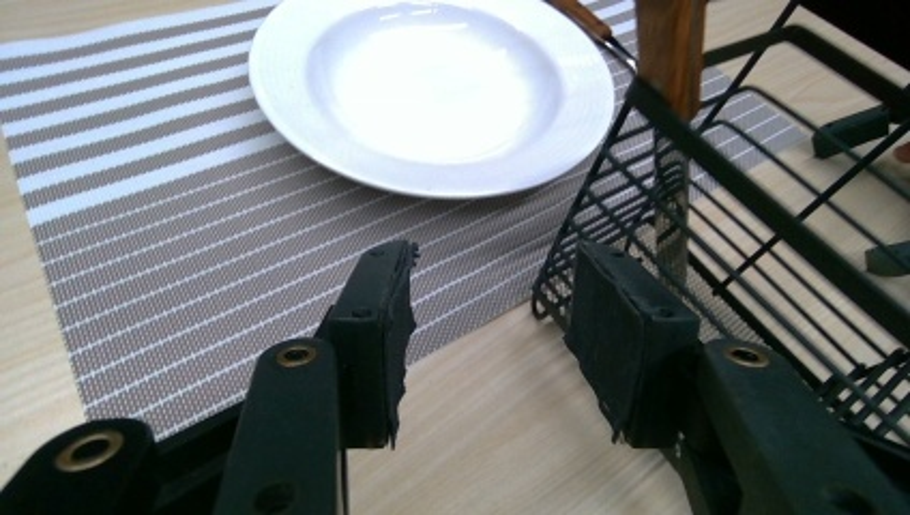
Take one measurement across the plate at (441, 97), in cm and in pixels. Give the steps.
Actual size: about 19.5 cm
Edges: (258, 99), (612, 99)
Size in the image = 612 - 258 = 354 px
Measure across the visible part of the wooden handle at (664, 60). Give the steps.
Actual size: about 1.4 cm
Edges: (640, 60), (700, 60)
Size in the image = 700 - 640 = 60 px
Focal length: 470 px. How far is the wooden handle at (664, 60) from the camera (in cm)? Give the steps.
Distance from the camera = focal length * actual size / size in the image = 470 * 1.4 / 60 = 11.0 cm
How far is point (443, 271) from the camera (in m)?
0.24
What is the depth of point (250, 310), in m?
0.21
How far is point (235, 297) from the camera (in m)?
0.21
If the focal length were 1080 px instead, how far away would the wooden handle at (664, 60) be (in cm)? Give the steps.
Distance from the camera = focal length * actual size / size in the image = 1080 * 1.4 / 60 = 25.2 cm
